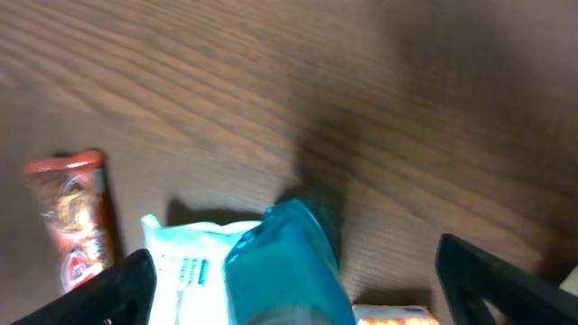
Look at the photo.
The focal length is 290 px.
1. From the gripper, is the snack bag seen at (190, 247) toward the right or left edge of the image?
Left.
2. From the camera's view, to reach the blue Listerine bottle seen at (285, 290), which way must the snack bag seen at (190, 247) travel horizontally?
Right.
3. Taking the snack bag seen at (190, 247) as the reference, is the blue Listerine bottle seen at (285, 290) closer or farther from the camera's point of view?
Closer.
